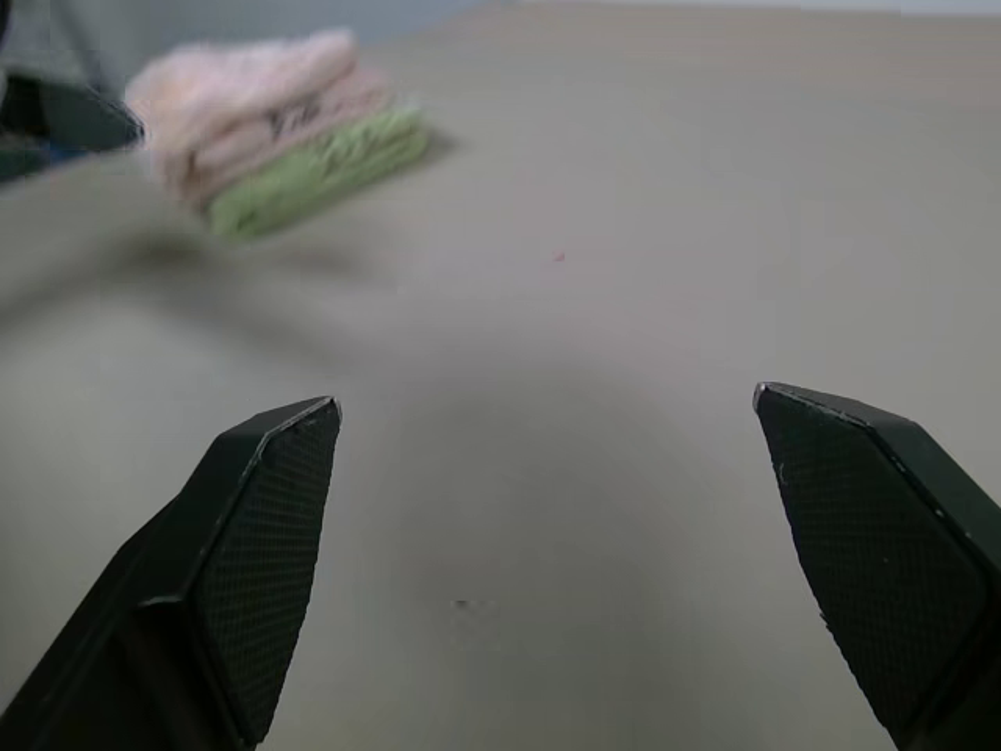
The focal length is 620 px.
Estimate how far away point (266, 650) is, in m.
0.070
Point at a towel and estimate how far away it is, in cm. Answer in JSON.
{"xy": [321, 171], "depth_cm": 42.1}
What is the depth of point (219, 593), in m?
0.061
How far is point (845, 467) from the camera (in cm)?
7.8
